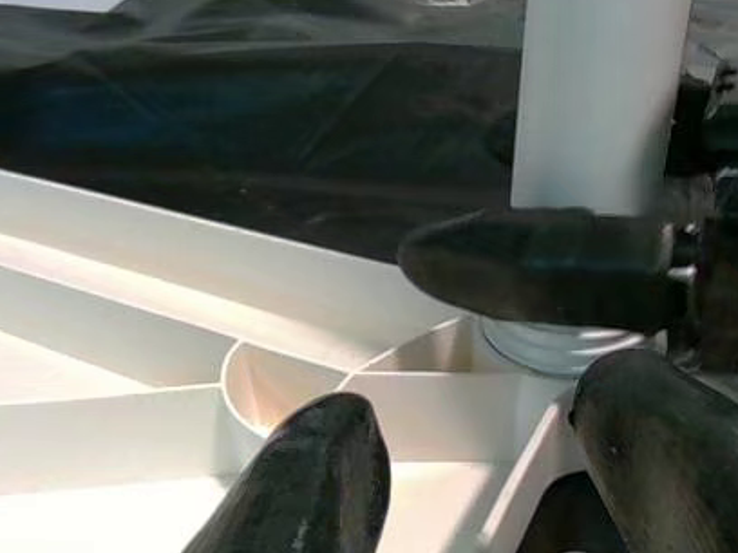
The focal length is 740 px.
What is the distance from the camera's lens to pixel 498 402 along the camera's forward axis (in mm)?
189

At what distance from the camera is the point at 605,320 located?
6.42 inches

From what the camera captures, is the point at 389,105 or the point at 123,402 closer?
the point at 123,402

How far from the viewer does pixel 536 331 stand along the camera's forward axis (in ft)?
0.587

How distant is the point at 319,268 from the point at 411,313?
0.033 m

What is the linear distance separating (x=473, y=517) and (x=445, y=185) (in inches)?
7.45

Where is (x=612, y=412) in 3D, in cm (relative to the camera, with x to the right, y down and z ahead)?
(3.0, 1.7, 8.8)

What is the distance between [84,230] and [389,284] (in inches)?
4.98

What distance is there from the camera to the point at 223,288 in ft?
0.841

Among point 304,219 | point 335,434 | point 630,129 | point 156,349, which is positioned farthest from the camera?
point 304,219

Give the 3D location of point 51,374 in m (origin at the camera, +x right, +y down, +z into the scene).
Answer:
(-0.104, 0.033, 0.248)

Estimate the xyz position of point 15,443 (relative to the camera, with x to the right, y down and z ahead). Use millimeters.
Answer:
(-92, 44, 195)

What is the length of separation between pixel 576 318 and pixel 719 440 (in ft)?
0.325

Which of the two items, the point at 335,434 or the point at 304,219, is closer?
the point at 335,434

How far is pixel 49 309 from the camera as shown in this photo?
25.6 centimetres

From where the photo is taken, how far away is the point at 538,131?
175 mm

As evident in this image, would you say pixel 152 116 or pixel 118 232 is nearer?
pixel 118 232

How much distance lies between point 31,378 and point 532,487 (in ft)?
0.550

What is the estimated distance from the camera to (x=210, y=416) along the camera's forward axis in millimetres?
190

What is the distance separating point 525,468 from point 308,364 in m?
0.060

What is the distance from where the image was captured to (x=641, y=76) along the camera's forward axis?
0.531ft

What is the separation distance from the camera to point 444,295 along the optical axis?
184 millimetres

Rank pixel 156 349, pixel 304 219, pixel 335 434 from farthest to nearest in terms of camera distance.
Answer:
pixel 304 219, pixel 156 349, pixel 335 434
